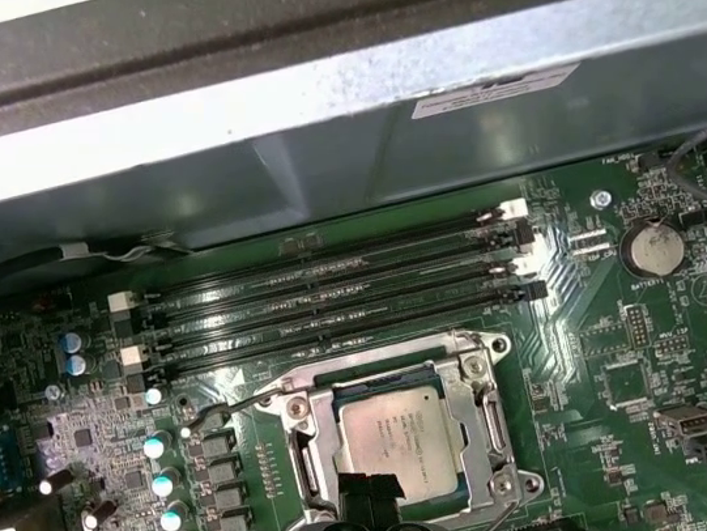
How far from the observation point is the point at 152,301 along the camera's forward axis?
7.76 inches

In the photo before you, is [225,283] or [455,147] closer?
[455,147]

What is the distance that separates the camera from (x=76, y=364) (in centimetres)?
19.2

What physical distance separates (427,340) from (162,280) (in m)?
0.11

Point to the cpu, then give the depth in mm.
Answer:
(396, 433), 194 mm

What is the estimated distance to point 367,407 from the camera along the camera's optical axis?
19.4 cm

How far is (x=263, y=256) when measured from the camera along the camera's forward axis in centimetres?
20.2

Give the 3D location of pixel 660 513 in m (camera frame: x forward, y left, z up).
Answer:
(0.203, -0.119, -0.096)

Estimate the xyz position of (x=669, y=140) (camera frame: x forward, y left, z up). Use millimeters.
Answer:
(204, -121, 48)

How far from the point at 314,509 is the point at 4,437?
0.13m

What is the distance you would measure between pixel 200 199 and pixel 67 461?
0.426 feet

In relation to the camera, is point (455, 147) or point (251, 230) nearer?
point (455, 147)

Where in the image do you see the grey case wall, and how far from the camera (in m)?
(303, 126), 0.058 m

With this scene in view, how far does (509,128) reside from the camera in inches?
5.30

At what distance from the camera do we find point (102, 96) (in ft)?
0.18

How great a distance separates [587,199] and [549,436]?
9.4 cm

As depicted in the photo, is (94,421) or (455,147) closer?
(455,147)

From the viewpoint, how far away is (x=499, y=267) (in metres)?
0.20

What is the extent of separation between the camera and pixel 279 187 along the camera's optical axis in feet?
0.49
